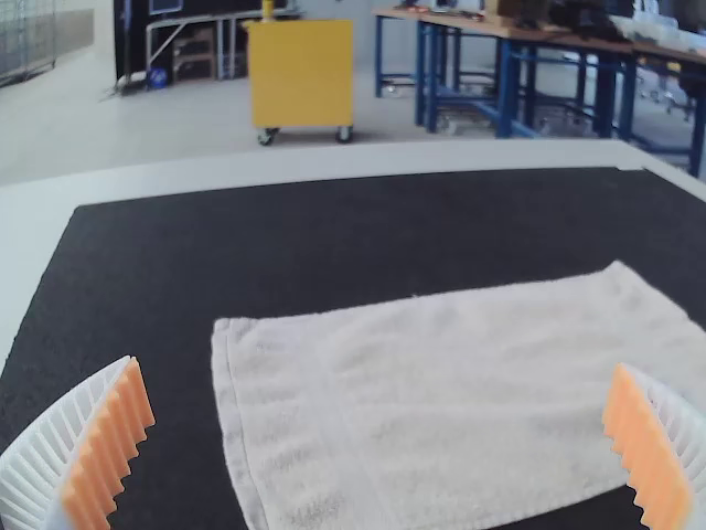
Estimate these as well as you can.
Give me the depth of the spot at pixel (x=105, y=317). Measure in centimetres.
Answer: 52.6 centimetres
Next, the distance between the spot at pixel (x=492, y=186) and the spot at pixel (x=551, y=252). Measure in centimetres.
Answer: 23.5 centimetres
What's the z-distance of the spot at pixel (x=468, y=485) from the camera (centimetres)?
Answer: 35.7 centimetres
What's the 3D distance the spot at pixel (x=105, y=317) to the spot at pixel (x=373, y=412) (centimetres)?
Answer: 28.3 centimetres
